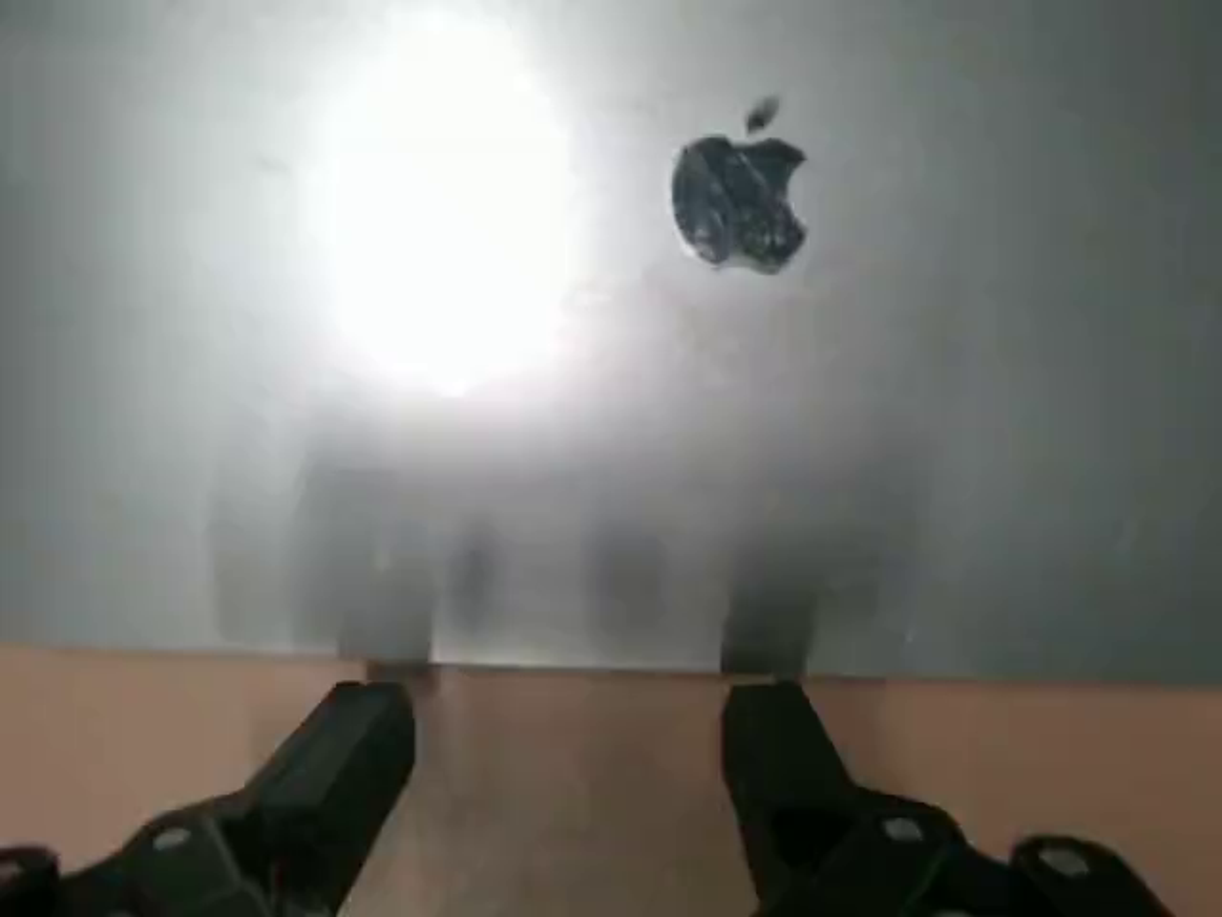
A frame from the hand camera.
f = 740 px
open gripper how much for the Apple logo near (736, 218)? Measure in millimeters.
26
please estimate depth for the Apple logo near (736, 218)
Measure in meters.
0.163
